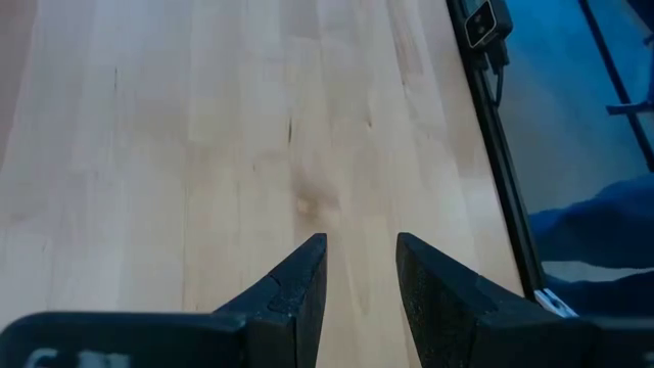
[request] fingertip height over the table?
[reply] 20.2 centimetres.
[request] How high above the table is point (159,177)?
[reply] 0.0 centimetres.
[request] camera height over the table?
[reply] 30.6 centimetres.
